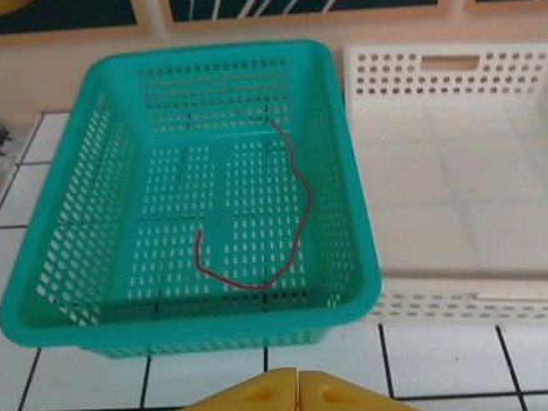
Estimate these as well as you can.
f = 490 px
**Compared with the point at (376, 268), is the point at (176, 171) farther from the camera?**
yep

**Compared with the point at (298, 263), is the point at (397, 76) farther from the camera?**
yep

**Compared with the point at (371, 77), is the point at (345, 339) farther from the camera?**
nope

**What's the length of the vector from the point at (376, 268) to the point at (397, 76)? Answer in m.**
0.332

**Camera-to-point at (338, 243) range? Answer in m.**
0.403

